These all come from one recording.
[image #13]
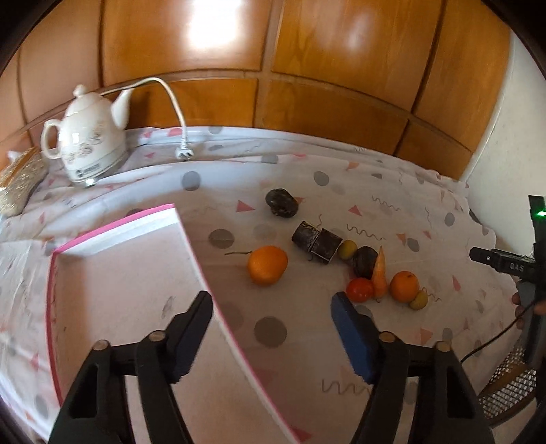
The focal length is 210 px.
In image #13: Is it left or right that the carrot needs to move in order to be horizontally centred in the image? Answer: left
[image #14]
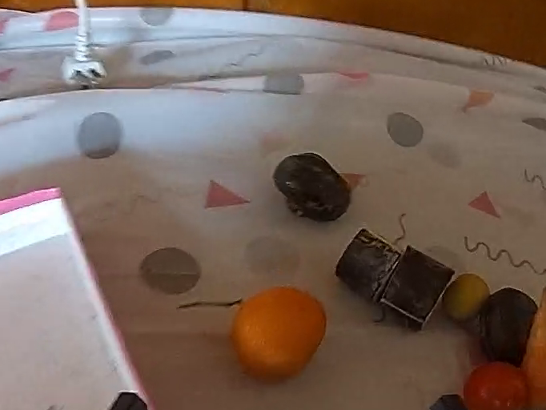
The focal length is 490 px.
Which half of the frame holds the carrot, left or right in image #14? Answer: right
